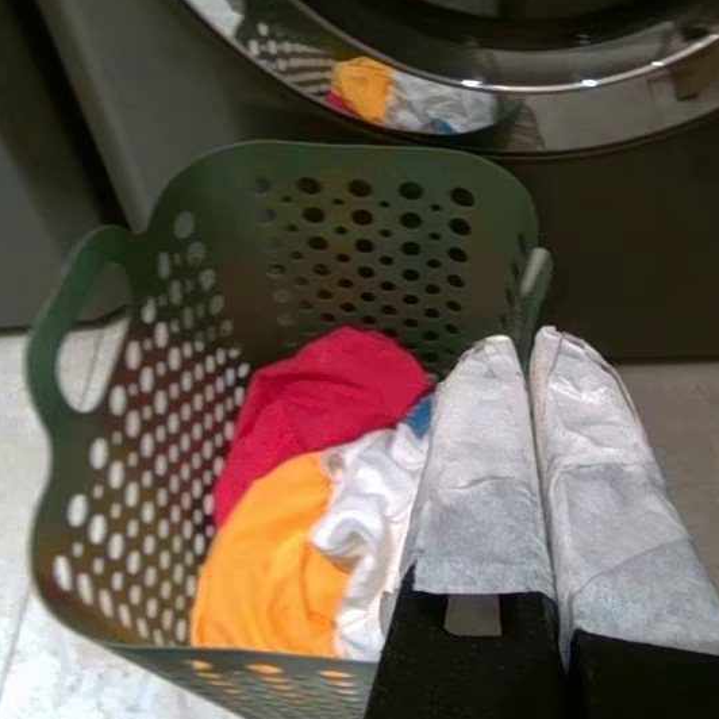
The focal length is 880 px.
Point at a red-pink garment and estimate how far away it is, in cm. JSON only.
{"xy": [338, 391], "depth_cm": 76.7}
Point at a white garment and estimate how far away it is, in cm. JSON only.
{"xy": [375, 465], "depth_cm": 68.9}
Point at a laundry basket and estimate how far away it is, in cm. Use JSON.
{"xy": [308, 239], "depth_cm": 71.3}
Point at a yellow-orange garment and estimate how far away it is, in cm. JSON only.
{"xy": [272, 584], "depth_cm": 67.9}
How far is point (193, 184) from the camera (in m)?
0.64
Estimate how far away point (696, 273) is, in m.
0.78
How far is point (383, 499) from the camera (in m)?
0.66
